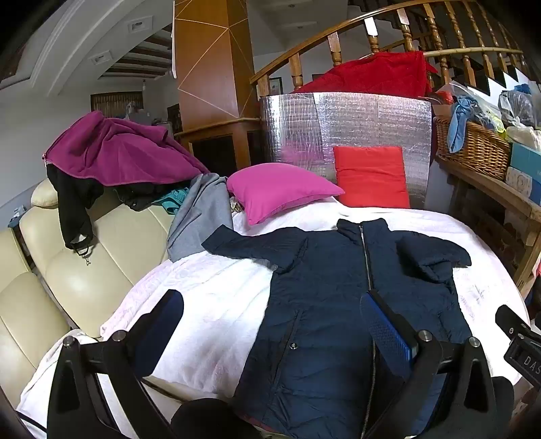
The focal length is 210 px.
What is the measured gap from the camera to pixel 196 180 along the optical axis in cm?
82.0

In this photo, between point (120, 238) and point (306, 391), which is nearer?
point (306, 391)

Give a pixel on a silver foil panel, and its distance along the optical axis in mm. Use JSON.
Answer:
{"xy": [345, 128], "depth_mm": 979}

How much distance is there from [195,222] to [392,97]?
115.1cm

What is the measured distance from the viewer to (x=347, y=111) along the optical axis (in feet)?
3.042

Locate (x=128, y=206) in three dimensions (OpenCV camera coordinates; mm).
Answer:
(-525, -95, 639)

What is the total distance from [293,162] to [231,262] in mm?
797

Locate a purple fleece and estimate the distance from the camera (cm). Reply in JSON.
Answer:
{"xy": [115, 152], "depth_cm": 53.8}

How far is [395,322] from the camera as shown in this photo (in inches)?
2.90

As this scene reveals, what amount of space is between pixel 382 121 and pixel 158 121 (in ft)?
14.017

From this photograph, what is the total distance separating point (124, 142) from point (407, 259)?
96.5 cm

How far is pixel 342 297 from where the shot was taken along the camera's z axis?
0.371 meters

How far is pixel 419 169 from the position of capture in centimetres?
92.0

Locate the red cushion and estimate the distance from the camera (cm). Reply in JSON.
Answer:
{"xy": [372, 176], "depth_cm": 92.4}

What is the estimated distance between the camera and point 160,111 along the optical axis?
3.488 m

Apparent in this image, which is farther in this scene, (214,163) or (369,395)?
(214,163)

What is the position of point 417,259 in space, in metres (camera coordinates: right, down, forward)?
(0.366, 0.067, 0.418)

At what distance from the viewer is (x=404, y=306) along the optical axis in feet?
1.061

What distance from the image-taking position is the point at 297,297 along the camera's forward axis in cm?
38.3

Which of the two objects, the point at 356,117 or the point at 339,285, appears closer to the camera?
the point at 339,285
